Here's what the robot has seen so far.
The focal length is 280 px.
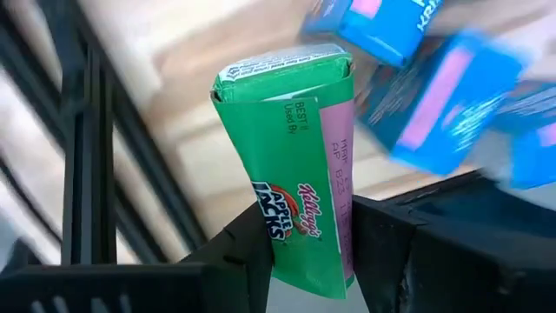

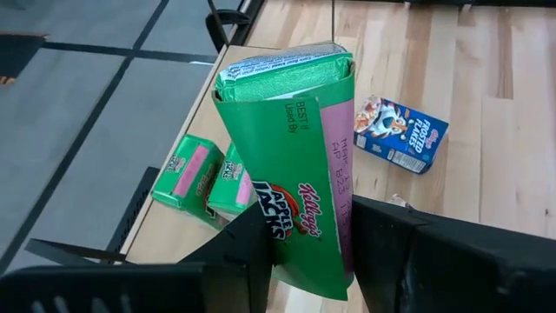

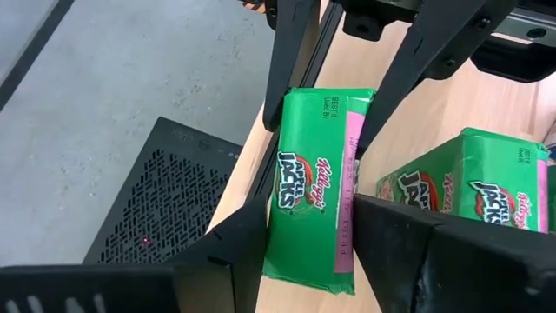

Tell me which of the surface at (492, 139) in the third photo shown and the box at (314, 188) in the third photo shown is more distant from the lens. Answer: Looks like the surface at (492, 139) in the third photo shown.
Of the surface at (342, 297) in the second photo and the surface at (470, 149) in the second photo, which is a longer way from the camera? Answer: The farther one is the surface at (470, 149) in the second photo.
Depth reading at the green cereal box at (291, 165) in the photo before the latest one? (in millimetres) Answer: I'd say 78mm.
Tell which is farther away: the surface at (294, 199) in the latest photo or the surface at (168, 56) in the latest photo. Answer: The more distant is the surface at (168, 56) in the latest photo.
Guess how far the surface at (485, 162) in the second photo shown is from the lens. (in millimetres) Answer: About 402mm from the camera.
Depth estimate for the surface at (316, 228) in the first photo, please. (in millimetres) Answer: 85mm.
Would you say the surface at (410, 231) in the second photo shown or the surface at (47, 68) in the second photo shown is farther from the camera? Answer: Looks like the surface at (47, 68) in the second photo shown.
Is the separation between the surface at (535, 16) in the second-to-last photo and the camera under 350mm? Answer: nope
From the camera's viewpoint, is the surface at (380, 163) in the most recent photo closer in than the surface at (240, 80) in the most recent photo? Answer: yep
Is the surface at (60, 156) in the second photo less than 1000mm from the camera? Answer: nope
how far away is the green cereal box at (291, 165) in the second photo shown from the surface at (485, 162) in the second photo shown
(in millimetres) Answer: It's about 437mm.
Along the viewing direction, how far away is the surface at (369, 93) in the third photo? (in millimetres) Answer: I'd estimate 102mm.
